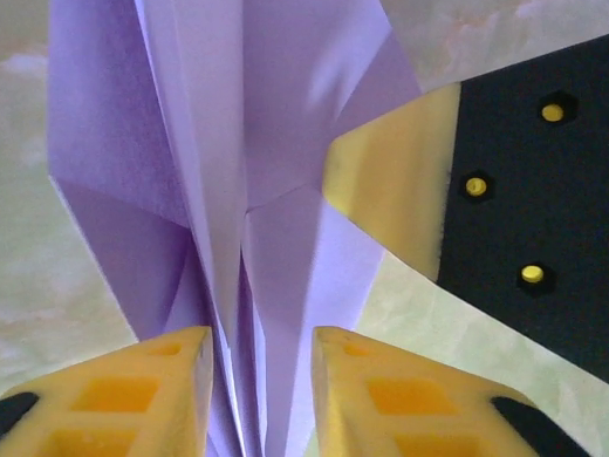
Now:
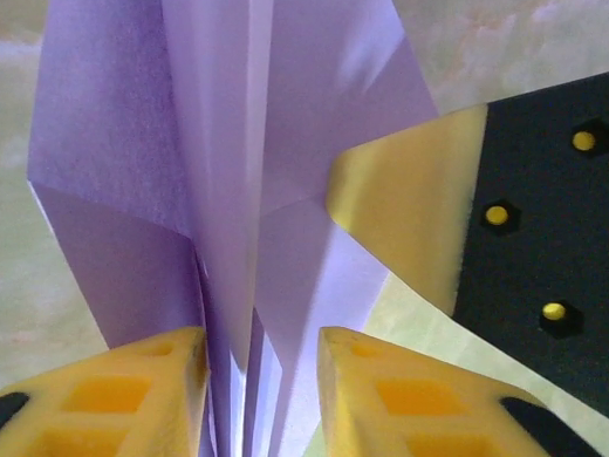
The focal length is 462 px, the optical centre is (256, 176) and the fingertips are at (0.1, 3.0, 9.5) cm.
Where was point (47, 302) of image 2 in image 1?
[65, 284]
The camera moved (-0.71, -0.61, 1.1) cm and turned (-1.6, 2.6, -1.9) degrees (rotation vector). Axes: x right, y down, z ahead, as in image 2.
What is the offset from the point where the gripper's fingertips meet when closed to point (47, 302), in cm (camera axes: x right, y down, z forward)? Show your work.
Match in image 1: (65, 284)
Lens distortion: small
With the camera's turn undone = (65, 284) rotated by (1.6, -2.6, 1.9) degrees = (38, 266)
Parallax in y = 266 - 302 = -36 px
Pixels from centre = 266 - 176 = 90 px
Depth = (focal length * move down - pixels from centre * move ahead) / parallax = (462 * (-0.61) - 90 * 1.1) / (-36) = (-281.82 - 99) / (-36) = -380.82 / (-36) = 10.6 cm
Right of the camera = (x - centre x) * depth / focal length = (47 - 256) * 10.6 / 462 = -4.8 cm
Down from the camera = (y - centre y) * depth / focal length = (302 - 176) * 10.6 / 462 = 2.9 cm
Offset = (right, down, depth) - fingertips = (-4.8, 2.9, 10.6) - (0.1, 3.0, 9.5) = (-4.9, -0.1, 1.1) cm
Between the fingers? maybe
